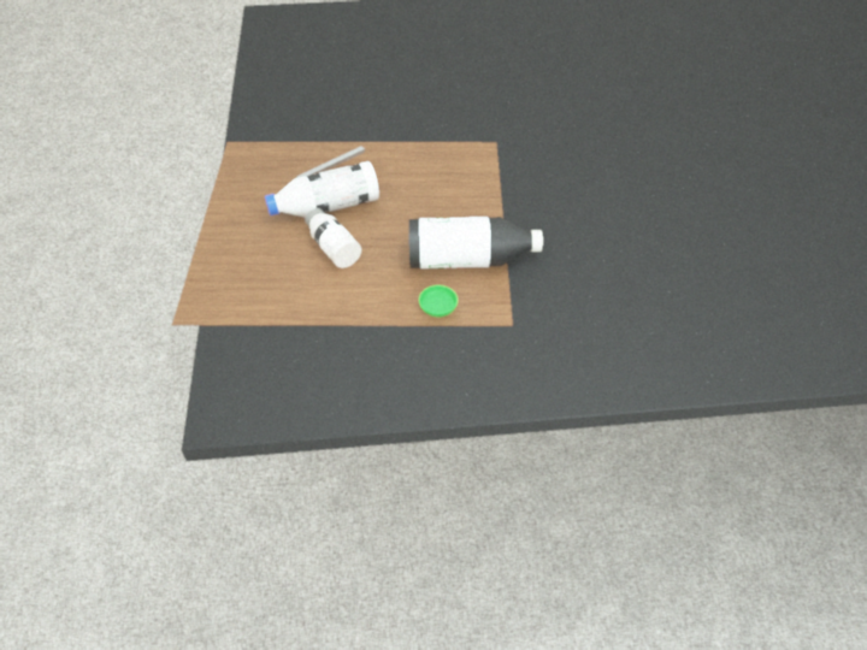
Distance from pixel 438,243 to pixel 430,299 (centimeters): 7.6 cm
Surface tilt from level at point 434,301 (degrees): 0 deg
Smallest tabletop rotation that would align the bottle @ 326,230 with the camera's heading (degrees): 35 deg
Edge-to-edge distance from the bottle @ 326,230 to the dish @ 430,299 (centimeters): 11.5 cm
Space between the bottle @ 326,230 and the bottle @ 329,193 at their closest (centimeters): 0.7 cm
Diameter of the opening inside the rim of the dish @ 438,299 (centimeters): 4.8 cm
